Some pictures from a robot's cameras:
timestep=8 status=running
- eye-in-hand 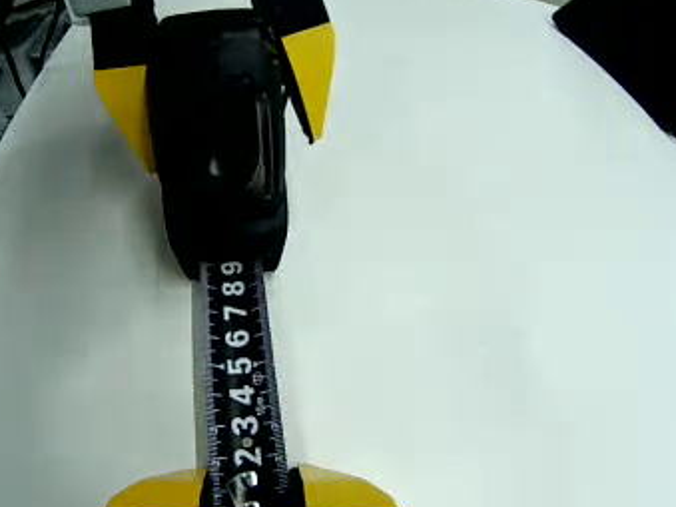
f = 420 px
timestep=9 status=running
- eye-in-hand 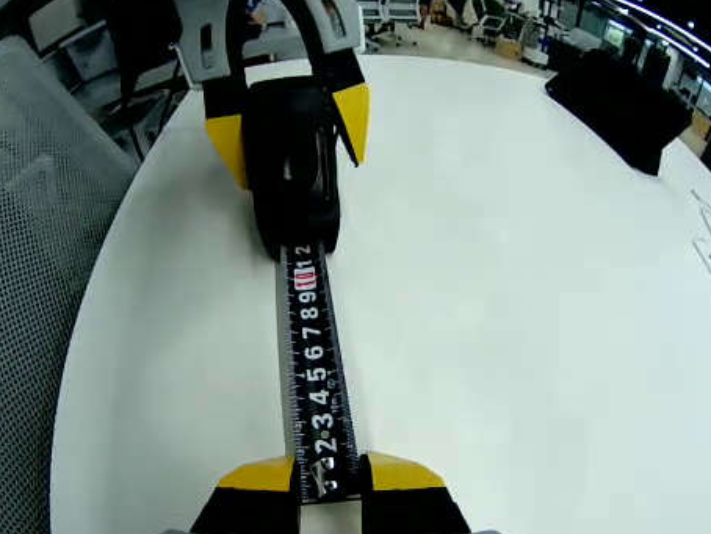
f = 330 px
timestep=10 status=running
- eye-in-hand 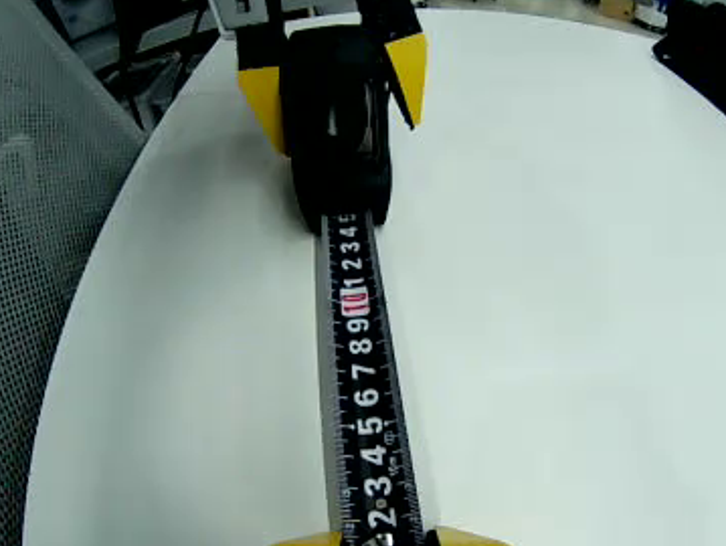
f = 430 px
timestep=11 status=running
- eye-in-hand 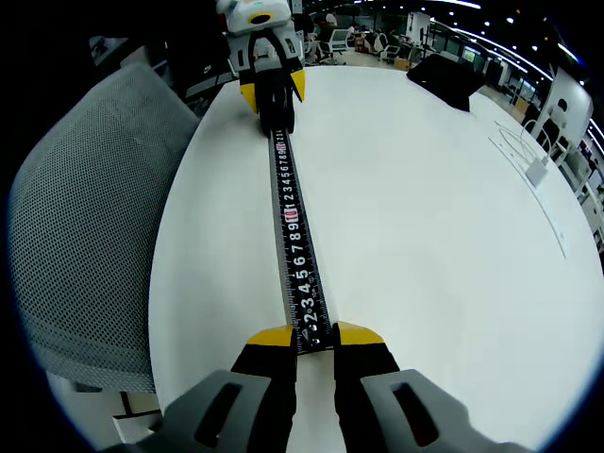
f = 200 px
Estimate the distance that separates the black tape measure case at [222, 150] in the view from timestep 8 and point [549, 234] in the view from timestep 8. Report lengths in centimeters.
17.1

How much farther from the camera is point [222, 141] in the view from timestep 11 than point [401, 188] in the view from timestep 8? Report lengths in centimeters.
4.5

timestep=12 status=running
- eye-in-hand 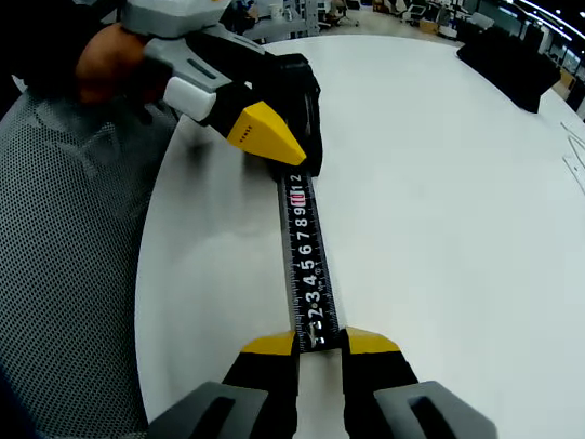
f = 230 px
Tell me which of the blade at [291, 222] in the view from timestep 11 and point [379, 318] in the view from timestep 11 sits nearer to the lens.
point [379, 318] in the view from timestep 11

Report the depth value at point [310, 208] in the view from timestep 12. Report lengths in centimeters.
15.5

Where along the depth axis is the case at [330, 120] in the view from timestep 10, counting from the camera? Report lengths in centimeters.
17.1

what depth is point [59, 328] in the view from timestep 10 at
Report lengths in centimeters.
20.5

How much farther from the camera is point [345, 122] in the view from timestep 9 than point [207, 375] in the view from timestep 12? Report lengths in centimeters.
5.4

